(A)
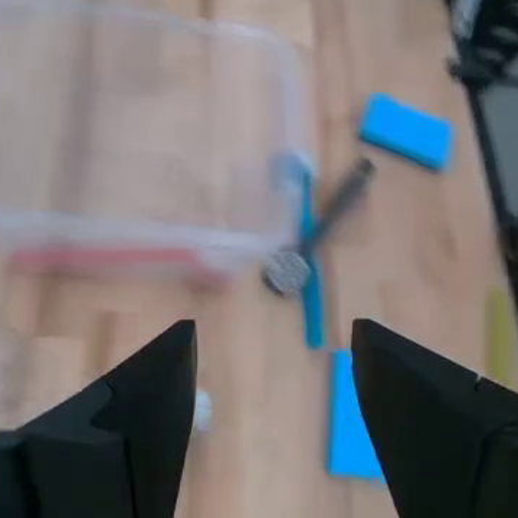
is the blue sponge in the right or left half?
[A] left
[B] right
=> B
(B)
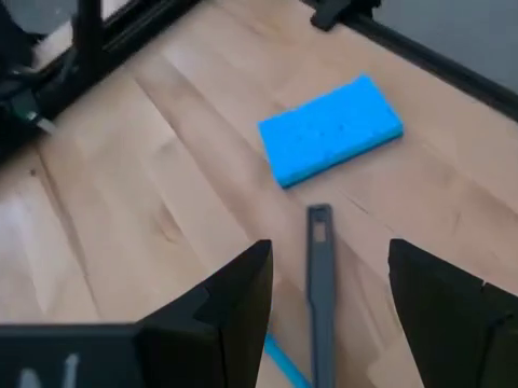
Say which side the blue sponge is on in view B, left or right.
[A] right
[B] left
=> A
